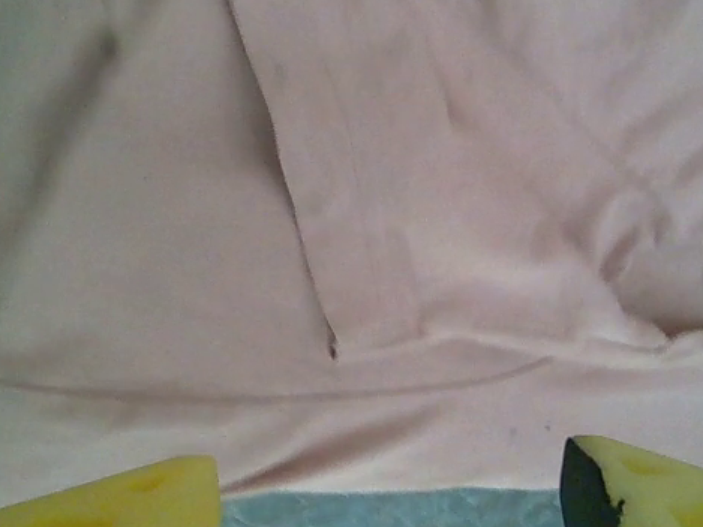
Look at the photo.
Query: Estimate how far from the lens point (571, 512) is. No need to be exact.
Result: 8 cm
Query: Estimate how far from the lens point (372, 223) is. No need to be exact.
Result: 20 cm
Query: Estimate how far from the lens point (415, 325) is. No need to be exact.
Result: 22 cm
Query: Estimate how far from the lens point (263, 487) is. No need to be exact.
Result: 22 cm
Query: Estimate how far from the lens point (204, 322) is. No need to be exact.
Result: 19 cm
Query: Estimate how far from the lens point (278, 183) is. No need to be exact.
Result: 19 cm
